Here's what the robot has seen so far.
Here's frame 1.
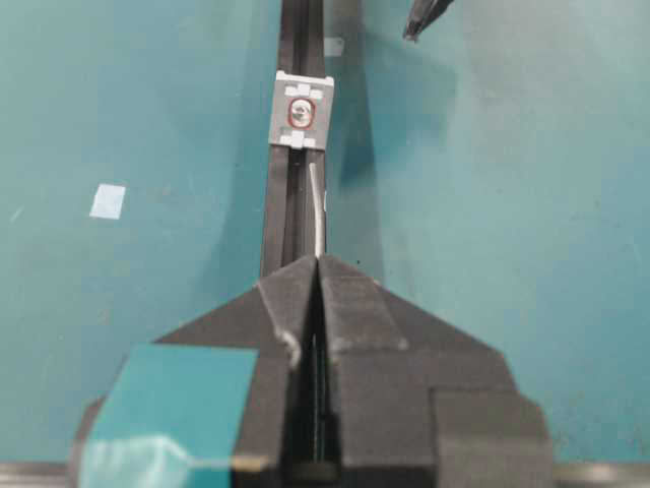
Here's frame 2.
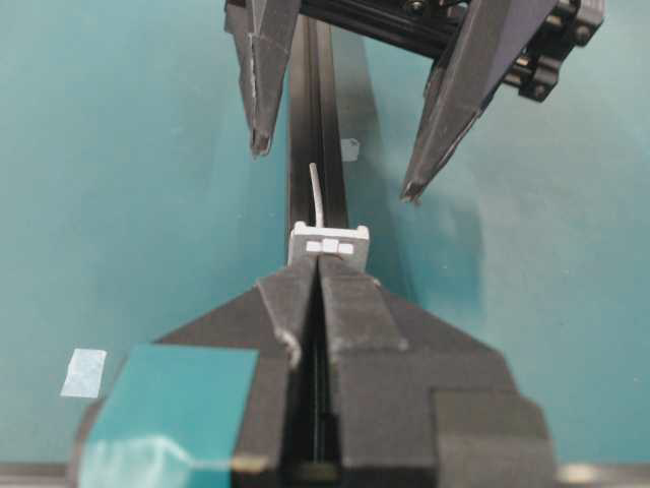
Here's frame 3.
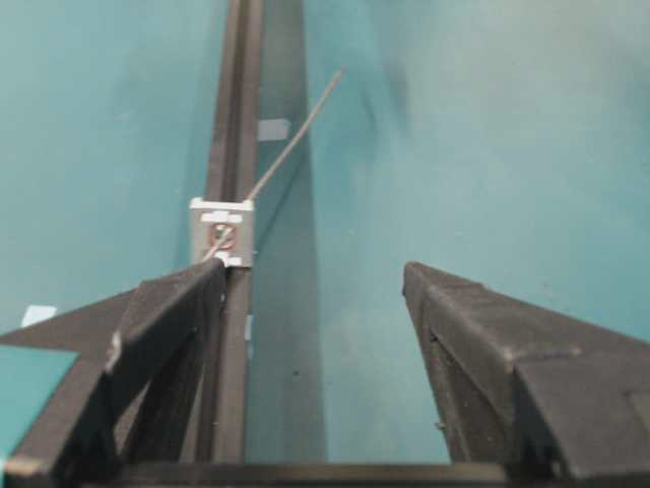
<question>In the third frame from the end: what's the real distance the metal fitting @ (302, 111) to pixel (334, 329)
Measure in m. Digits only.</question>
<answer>0.128</answer>
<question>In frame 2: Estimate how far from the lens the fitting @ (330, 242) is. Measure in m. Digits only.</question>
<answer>0.164</answer>
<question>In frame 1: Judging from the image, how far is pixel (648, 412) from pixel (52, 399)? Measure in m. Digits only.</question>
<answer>0.193</answer>
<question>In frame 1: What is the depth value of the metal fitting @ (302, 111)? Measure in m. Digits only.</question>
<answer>0.220</answer>
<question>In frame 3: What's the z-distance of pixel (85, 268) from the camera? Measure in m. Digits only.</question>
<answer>0.267</answer>
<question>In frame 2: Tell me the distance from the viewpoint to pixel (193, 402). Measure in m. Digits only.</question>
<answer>0.080</answer>
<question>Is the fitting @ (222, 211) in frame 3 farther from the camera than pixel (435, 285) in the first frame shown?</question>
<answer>no</answer>
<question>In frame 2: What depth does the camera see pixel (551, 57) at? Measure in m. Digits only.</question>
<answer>0.199</answer>
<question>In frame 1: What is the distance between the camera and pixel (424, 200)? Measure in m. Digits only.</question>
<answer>0.278</answer>
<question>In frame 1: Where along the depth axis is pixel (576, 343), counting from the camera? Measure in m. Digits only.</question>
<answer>0.239</answer>
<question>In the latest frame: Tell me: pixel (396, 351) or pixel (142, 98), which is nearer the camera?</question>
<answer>pixel (396, 351)</answer>
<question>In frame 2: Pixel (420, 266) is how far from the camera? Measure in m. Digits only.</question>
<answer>0.252</answer>
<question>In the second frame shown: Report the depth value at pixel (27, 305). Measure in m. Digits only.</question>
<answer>0.217</answer>
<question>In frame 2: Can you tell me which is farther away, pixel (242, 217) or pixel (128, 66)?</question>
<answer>pixel (128, 66)</answer>
